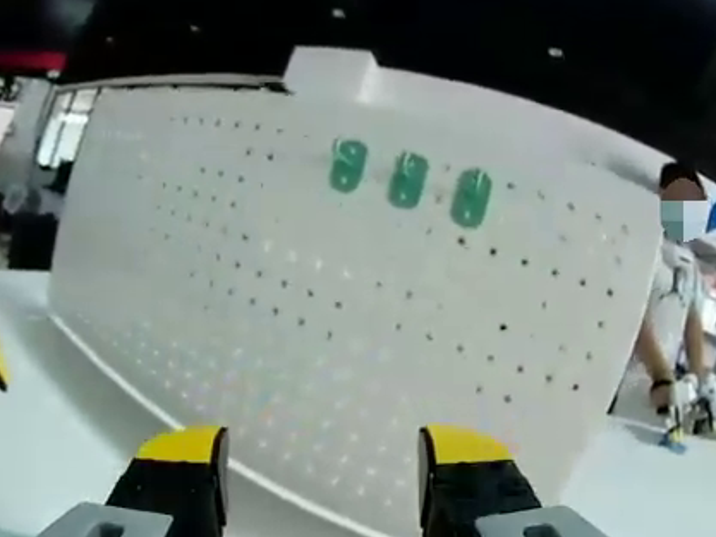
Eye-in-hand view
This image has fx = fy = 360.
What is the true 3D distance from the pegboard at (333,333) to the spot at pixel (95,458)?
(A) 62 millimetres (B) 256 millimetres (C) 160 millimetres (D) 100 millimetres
B
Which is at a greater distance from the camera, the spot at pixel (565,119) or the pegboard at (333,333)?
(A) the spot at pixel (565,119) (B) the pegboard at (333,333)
A
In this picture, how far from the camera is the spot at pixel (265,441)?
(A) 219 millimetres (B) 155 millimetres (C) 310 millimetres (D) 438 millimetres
C
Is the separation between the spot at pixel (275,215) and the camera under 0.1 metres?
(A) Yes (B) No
B
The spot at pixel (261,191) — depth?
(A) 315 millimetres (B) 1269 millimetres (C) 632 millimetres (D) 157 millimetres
A
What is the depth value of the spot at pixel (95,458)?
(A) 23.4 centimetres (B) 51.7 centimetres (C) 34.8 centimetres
A
